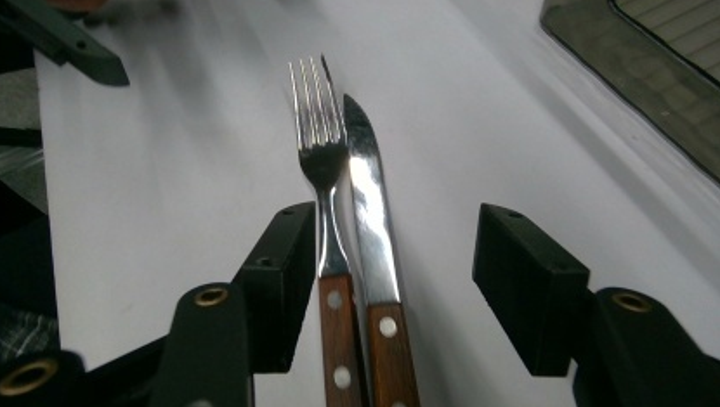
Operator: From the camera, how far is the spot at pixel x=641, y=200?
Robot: Its depth is about 147 millimeters.
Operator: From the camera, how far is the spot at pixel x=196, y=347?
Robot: Its depth is about 54 millimeters.
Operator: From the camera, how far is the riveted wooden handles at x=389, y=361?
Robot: Its depth is about 128 millimeters.
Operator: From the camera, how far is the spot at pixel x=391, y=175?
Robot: Its depth is about 170 millimeters.
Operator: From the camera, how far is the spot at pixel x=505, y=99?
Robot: Its depth is about 177 millimeters.
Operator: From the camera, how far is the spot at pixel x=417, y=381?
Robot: Its depth is about 132 millimeters.
